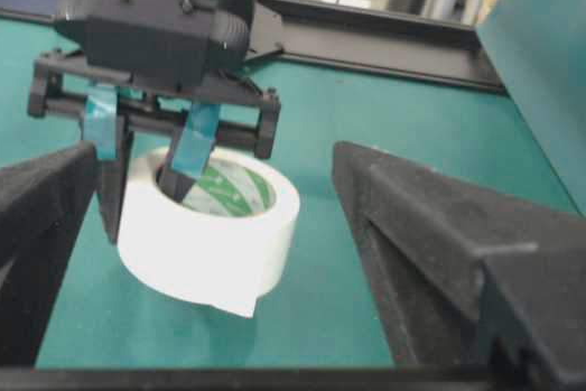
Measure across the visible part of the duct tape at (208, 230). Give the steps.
True span ≈ 9.1 cm
Edge pixels: (123, 203), (289, 247)
Span in pixels = √((289 - 123)² + (247 - 203)²) = 172 px
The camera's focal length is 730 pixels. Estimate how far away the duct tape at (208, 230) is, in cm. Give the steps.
Depth = focal length · true span / span in pixels = 730 · 9.1 / 172 = 38.6 cm
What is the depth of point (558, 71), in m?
0.748
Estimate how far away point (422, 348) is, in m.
0.117
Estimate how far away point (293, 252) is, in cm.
54.0
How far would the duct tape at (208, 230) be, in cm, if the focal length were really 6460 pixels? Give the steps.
Depth = focal length · true span / span in pixels = 6460 · 9.1 / 172 = 341.8 cm
